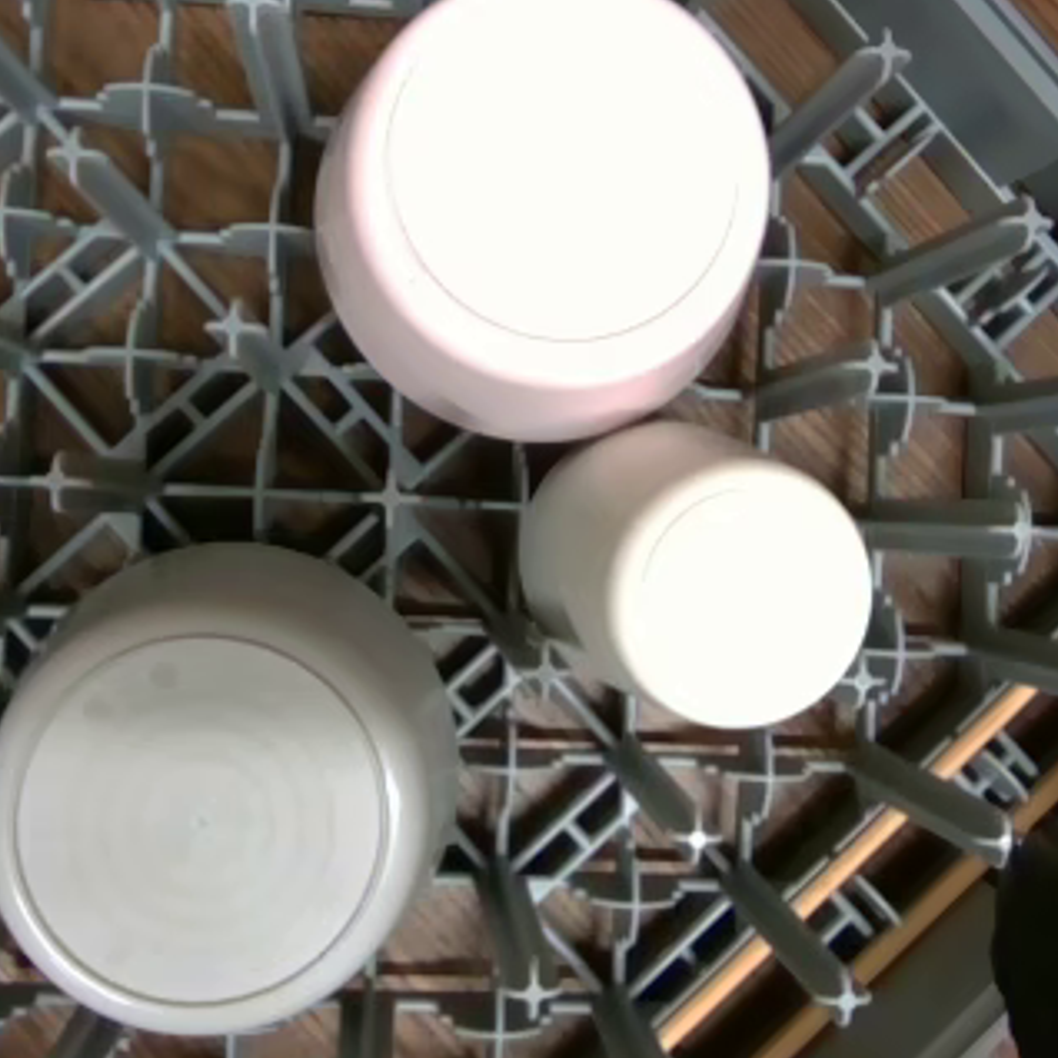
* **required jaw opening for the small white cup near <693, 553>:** 2.2 inches
